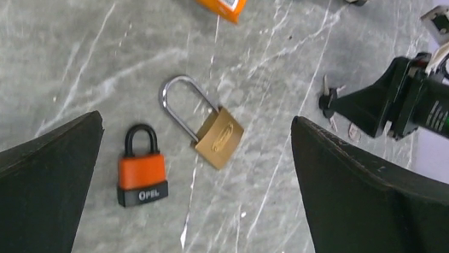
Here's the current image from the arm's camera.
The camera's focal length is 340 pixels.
Putting the brass padlock @ (x=216, y=140) into the spot the orange padlock @ (x=142, y=183) currently occupies means moving it which way in the image, left or right?
Answer:
Left
A curtain drawn sideways across the camera's view hides the orange padlock @ (x=142, y=183) sooner than the brass padlock @ (x=216, y=140). Was it drawn from the right or left?
Answer:
Left
